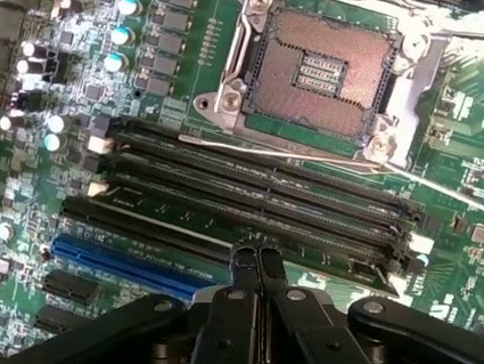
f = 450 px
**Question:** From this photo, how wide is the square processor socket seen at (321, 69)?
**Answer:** 0.057 meters.

